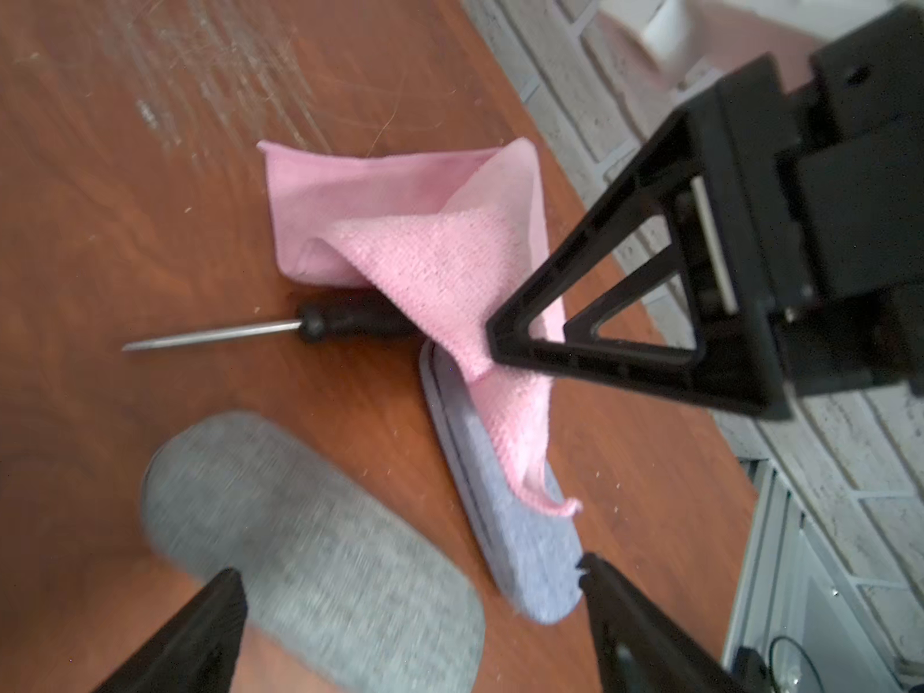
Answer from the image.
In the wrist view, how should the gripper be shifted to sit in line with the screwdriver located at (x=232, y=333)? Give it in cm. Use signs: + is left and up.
(9.2, 0.9)
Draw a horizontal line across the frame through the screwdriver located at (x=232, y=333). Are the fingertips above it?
no
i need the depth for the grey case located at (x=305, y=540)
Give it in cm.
15.6
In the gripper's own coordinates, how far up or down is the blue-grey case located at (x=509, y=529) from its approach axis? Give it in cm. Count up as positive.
-8.9
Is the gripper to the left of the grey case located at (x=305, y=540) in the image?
no
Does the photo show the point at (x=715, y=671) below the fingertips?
yes
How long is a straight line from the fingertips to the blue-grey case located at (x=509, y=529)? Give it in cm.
13.1
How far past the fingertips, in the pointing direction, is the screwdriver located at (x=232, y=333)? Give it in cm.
11.0
